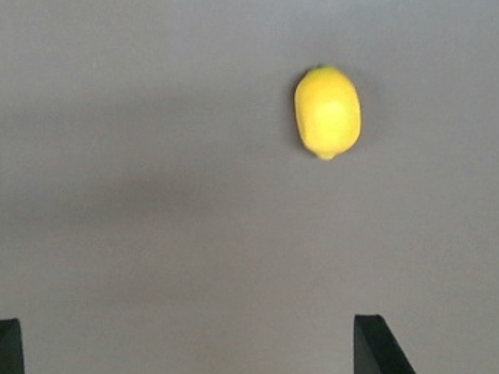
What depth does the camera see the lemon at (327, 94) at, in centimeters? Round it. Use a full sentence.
From the viewpoint of this photo, the lemon at (327, 94) is 53 cm away.
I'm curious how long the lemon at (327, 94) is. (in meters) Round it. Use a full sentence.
From one end to the other, the lemon at (327, 94) is roughly 0.09 m.
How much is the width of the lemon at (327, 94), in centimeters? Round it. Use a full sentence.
The physical width of the lemon at (327, 94) comes out to 6 cm.
